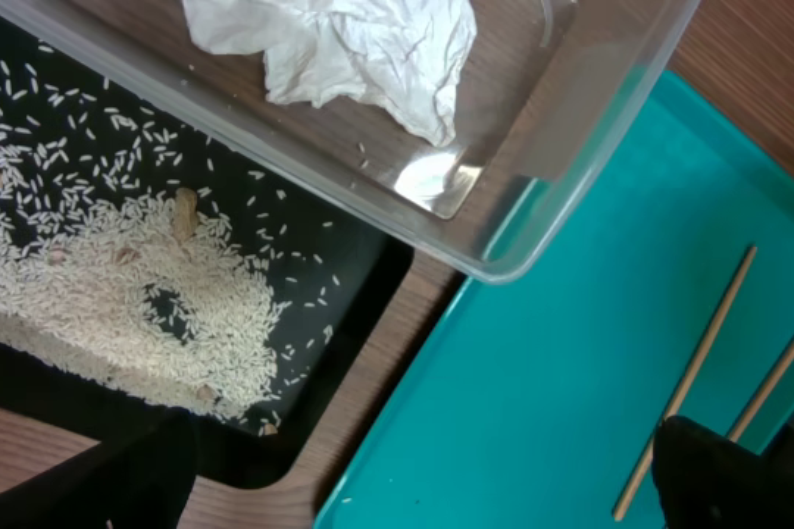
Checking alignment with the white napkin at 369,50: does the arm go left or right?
Left.
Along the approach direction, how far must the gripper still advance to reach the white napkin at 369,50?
About 21.6 cm.
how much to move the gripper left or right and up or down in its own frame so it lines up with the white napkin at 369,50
Left 3.2 cm and up 6.4 cm.
